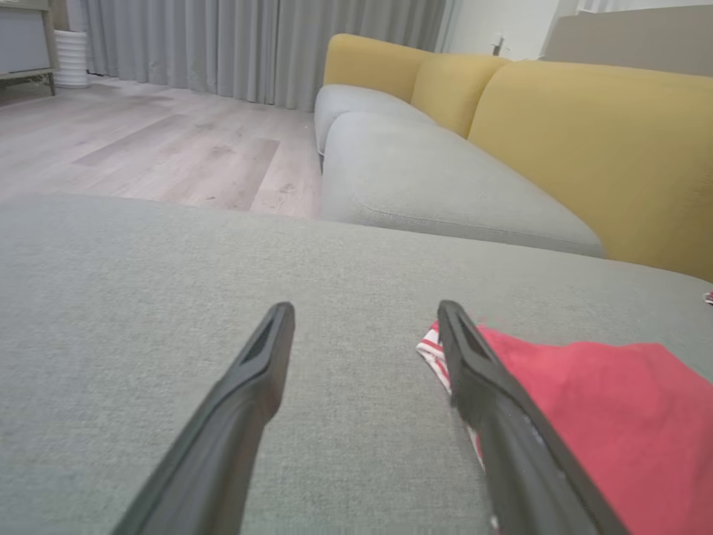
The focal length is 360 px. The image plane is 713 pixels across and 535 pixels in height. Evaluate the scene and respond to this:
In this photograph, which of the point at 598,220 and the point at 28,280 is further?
the point at 598,220

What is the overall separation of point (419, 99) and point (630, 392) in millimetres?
2532

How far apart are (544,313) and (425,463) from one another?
8.10 inches

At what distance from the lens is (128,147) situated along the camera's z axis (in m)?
1.705

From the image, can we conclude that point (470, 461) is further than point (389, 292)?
No

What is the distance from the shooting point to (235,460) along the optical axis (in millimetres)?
62

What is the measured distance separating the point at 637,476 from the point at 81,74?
3550 mm

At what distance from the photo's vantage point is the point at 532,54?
1747 mm

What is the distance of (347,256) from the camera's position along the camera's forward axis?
367 mm

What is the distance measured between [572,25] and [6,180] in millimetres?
2227

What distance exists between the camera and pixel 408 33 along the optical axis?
3268 millimetres

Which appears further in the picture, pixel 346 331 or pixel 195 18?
pixel 195 18

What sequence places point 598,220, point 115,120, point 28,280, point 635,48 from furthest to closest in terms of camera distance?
1. point 115,120
2. point 635,48
3. point 598,220
4. point 28,280

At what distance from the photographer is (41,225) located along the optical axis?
1.117 ft

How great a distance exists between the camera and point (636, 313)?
36.8 centimetres

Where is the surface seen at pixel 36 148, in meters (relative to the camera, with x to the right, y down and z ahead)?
(-1.326, -0.496, 1.495)

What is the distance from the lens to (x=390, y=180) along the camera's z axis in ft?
2.390

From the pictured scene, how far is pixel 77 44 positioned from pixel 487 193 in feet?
10.258

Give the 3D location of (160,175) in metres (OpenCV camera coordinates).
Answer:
(-0.784, -0.366, 1.466)

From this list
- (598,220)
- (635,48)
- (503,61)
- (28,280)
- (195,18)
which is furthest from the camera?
(195,18)

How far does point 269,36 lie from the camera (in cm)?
319.6

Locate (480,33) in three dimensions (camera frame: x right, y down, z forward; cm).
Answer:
(81.9, -153.9, 239.4)

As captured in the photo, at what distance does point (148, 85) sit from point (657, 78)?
3.648m
